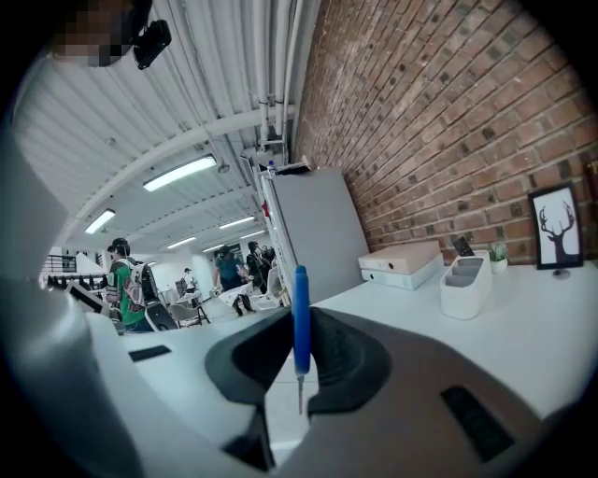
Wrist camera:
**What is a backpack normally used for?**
Carrying belongings on the back

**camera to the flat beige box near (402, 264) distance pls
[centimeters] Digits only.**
44

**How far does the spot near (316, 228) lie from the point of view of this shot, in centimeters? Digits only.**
86

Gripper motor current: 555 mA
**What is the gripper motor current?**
The gripper motor current is 555 mA.

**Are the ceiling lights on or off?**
The ceiling lights are on.

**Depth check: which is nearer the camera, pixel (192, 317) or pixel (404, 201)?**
pixel (404, 201)

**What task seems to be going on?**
Handling a thin blue tool with the gripper

